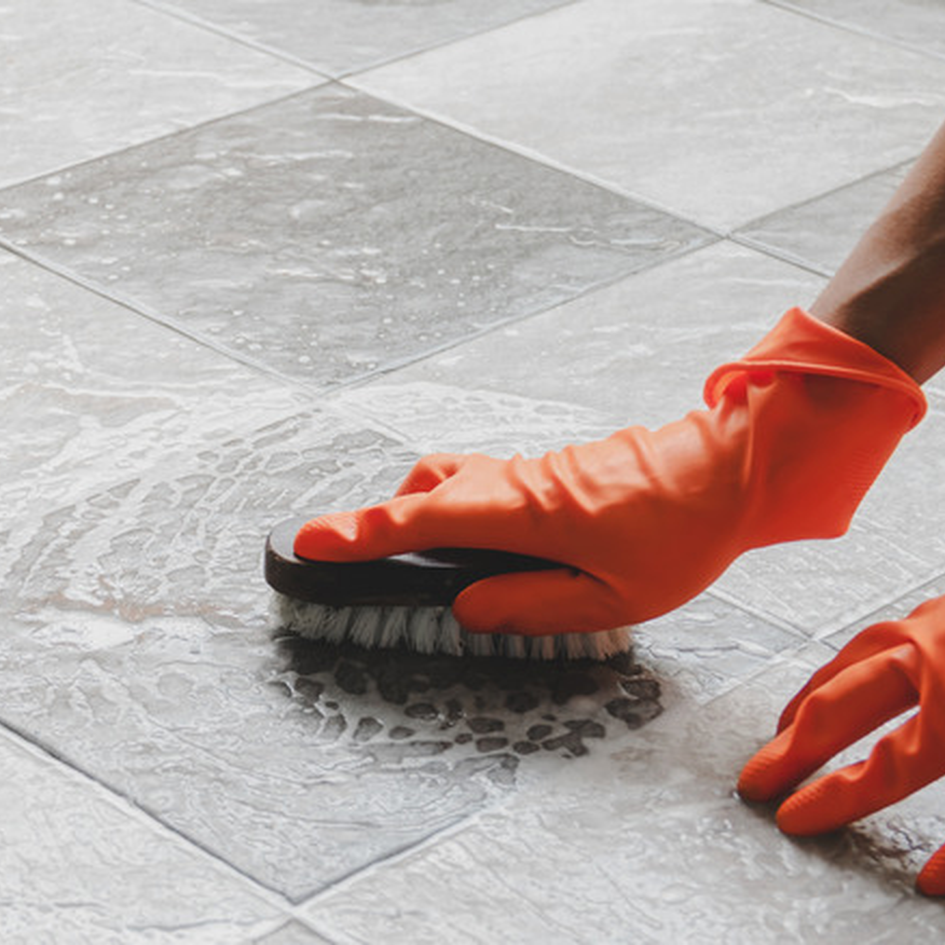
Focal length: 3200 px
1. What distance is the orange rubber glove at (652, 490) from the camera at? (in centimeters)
120 centimeters.
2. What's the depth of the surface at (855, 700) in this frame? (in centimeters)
Its depth is about 115 centimeters.
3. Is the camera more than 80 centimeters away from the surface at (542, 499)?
Yes.
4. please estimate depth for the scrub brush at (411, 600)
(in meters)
That's 1.21 meters.
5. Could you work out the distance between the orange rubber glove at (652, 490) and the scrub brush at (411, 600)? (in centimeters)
Straight line: 10 centimeters.
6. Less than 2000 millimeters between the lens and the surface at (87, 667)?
Yes.
